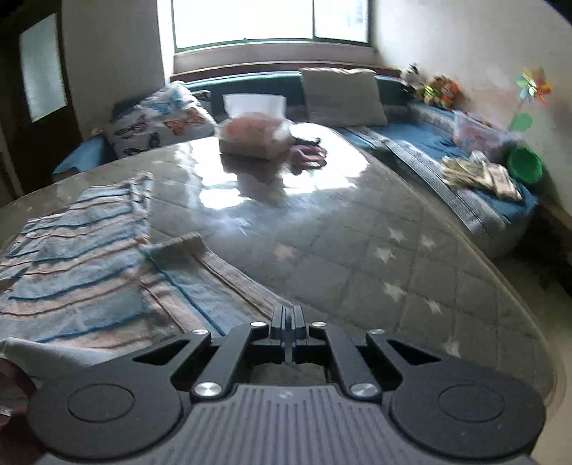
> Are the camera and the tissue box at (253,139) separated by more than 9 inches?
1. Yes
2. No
1
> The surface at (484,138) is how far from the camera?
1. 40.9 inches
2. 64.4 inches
1
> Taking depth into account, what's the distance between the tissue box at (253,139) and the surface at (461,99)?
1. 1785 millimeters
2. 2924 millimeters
1
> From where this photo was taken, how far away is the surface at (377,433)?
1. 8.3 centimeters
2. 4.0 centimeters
2
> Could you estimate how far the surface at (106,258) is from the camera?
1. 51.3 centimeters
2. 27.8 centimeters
2
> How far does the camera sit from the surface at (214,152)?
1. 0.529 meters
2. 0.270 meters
1
